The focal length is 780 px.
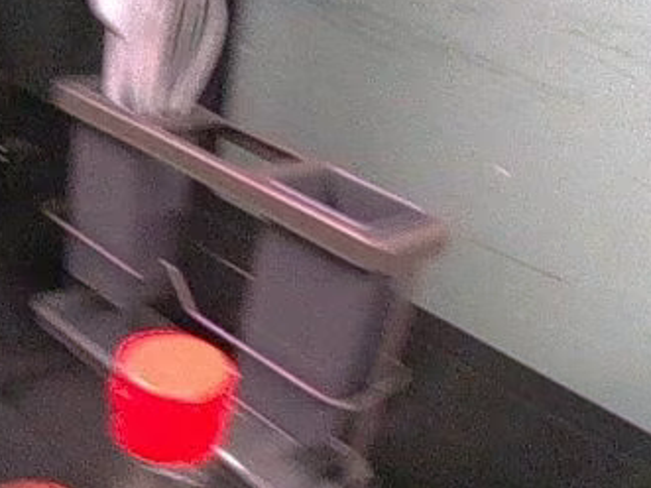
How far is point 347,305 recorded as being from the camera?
0.347 metres

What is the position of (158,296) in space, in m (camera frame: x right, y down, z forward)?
(-0.106, 0.033, 0.482)

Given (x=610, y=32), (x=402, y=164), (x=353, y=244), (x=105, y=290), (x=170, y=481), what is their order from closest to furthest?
(x=170, y=481)
(x=353, y=244)
(x=105, y=290)
(x=610, y=32)
(x=402, y=164)

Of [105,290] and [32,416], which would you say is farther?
[105,290]

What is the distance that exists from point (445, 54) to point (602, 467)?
541 millimetres

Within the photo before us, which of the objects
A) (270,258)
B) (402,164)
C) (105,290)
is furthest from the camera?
(402,164)

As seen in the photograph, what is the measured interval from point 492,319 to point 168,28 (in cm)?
63.6

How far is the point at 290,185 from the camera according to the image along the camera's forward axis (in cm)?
37.1

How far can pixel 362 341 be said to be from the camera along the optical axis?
0.362 meters

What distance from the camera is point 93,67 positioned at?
3.338 feet

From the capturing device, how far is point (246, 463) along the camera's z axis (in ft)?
1.360

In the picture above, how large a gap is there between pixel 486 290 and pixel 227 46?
0.476 meters

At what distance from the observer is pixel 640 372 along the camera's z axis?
85.3 centimetres

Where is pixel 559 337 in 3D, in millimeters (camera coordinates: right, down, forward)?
(257, 106, 899)

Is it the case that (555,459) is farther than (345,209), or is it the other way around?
(555,459)

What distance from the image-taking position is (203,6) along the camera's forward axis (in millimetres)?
409

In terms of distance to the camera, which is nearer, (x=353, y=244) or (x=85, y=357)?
(x=353, y=244)

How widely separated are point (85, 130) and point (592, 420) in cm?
38.3

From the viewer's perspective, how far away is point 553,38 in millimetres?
834

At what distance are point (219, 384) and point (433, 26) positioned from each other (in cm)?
78.6

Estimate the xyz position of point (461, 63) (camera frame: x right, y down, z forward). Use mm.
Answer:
(147, -199, 899)

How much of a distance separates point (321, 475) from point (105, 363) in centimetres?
14.6

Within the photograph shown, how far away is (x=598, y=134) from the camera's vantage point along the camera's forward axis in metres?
0.827
